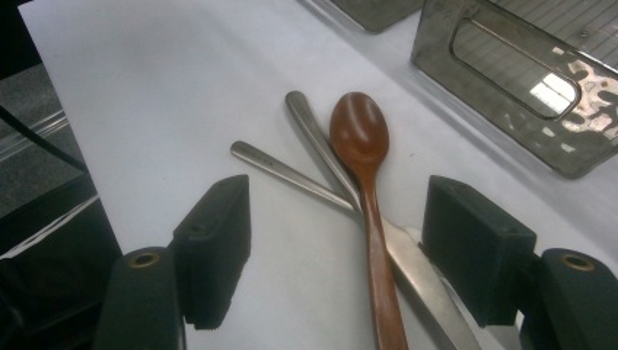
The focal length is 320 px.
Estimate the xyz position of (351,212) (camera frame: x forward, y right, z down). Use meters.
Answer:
(0.209, 0.028, 0.024)

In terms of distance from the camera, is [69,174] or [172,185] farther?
[69,174]

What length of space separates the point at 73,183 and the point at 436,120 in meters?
0.404

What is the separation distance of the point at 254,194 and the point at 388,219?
0.302 feet

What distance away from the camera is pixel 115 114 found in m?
0.267

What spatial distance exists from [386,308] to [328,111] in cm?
15.0

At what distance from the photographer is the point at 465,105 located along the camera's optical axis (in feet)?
0.793

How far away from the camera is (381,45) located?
0.279 m

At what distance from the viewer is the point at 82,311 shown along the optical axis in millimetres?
239

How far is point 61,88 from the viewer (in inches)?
11.32

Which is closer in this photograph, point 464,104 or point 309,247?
point 309,247

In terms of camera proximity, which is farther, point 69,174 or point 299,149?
point 69,174

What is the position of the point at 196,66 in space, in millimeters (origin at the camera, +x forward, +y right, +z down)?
(285, -102, -98)

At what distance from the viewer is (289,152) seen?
0.235 metres

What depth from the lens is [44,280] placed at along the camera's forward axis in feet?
0.809

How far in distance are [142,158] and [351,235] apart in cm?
17.0

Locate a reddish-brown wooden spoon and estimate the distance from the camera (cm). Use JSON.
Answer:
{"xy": [363, 153], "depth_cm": 20.9}

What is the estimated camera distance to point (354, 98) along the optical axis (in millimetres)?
231

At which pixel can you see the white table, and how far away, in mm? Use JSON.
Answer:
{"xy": [147, 80], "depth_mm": 282}
